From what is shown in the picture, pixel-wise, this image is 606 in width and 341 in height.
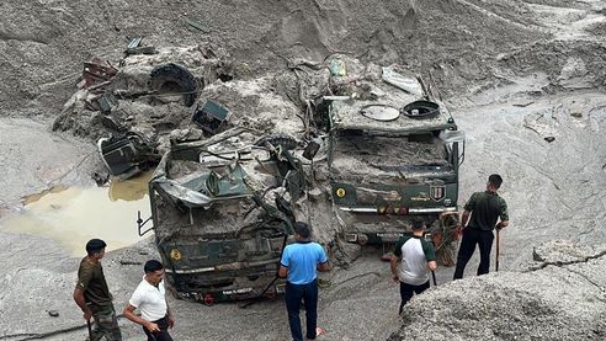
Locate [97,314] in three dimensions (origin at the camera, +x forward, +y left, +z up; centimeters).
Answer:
(725, 200, -141)

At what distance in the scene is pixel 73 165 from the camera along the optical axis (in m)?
14.9

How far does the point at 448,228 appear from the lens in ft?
33.3

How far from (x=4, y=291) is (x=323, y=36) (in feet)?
40.0

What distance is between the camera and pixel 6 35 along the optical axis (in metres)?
18.2

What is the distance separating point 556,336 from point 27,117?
46.2 feet

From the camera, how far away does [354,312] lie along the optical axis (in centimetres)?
877

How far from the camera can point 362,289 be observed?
960 cm

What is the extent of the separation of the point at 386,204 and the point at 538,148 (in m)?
5.91

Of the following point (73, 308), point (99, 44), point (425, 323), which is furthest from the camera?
point (99, 44)

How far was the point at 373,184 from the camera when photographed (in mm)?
10333

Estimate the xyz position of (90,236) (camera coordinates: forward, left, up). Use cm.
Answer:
(1213, 346, -108)

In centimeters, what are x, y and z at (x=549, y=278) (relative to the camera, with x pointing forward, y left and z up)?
(730, -245, -108)

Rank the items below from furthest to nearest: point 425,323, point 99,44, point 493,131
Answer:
point 99,44 > point 493,131 > point 425,323

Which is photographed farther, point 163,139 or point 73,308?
point 163,139

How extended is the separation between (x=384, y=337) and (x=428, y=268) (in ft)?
3.03

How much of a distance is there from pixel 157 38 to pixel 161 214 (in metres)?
10.5

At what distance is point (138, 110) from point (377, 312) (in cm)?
854

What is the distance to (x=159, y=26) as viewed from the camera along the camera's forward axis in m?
19.4

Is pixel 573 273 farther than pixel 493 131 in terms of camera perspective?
No

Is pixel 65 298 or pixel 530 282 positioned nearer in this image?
pixel 530 282

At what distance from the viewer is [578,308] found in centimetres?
653

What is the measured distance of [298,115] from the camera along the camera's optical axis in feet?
46.2
